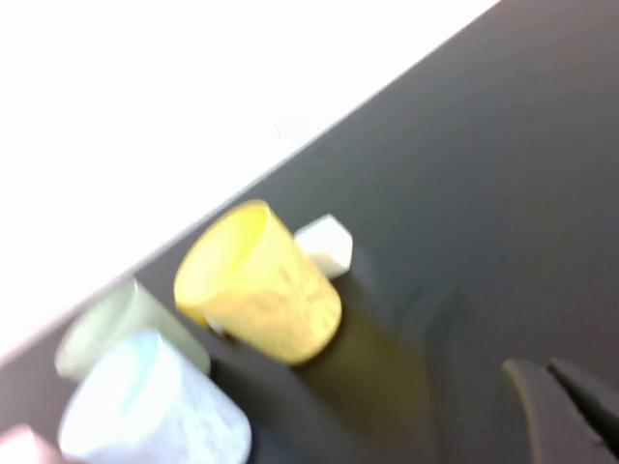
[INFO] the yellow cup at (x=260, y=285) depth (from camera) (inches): 12.8
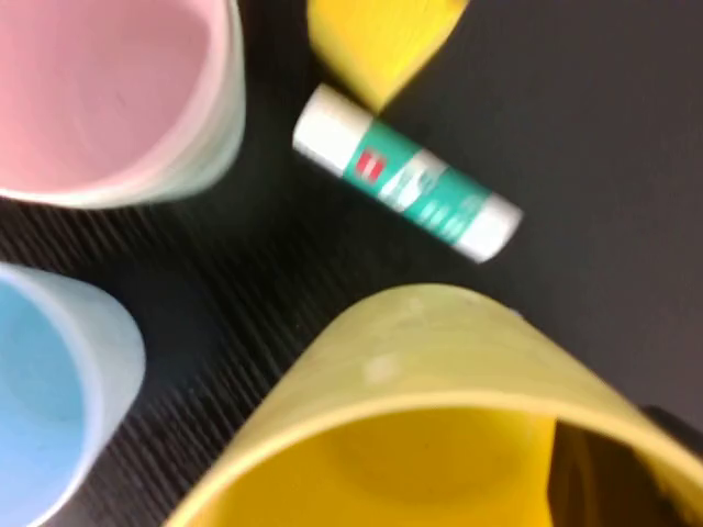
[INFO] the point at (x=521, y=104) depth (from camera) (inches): 10.2
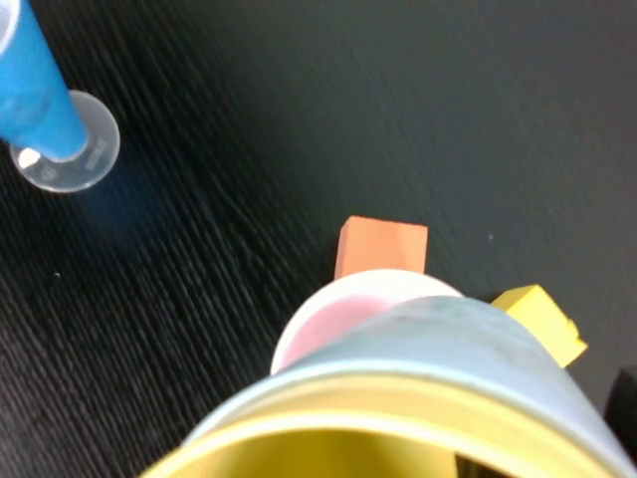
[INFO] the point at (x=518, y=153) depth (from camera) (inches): 12.3
